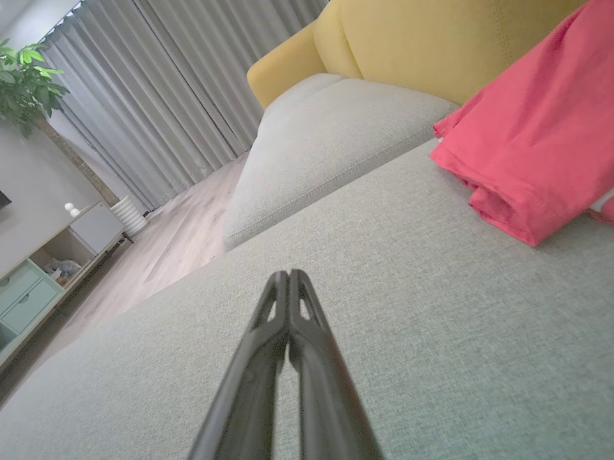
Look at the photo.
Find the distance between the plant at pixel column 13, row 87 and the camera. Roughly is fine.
243 cm
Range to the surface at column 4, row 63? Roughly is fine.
246 cm
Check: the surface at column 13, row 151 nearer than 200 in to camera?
yes
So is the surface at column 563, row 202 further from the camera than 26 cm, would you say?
no
